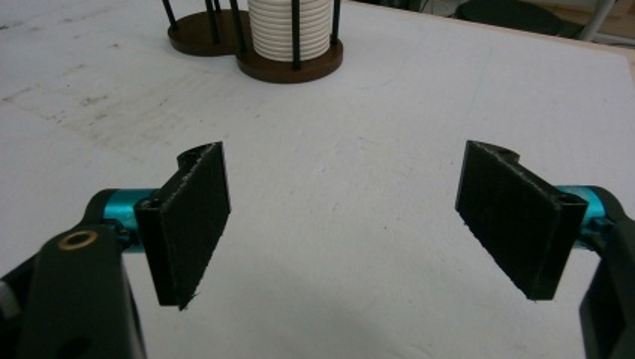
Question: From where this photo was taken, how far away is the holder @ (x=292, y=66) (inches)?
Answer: 11.5 inches or so.

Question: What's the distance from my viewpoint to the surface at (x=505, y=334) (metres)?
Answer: 0.142 metres or so.

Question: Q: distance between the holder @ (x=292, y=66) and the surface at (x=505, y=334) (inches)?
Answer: 9.8 inches or so.

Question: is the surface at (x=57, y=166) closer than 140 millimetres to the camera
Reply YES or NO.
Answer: NO

